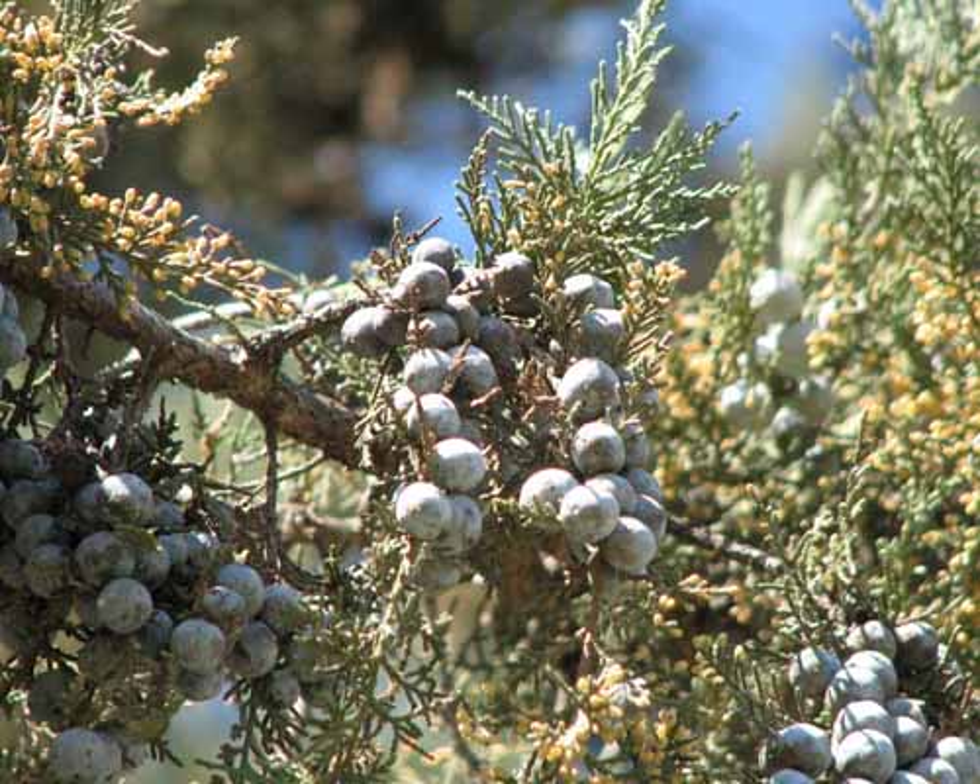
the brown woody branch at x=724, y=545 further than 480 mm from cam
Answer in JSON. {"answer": false}
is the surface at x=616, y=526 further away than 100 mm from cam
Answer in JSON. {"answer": true}
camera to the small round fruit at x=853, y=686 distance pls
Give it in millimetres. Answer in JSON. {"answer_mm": 300}
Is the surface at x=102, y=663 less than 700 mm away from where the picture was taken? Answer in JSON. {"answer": true}
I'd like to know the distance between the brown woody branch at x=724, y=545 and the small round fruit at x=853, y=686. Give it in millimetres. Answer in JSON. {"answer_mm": 54}
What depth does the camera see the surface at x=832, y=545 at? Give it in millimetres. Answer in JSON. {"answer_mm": 318}
